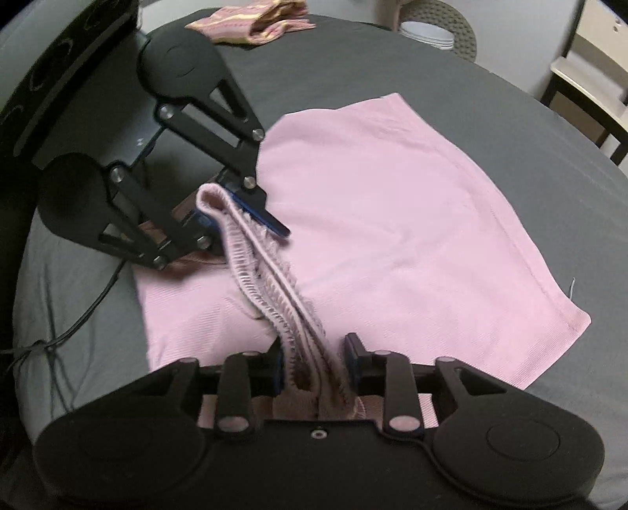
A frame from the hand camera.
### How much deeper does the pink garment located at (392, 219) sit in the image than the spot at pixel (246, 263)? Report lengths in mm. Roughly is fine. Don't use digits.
Forty-six millimetres.

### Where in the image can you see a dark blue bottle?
Not visible.

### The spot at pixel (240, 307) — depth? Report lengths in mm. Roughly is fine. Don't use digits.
One hundred fifty-six millimetres.

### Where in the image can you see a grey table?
(510, 117)

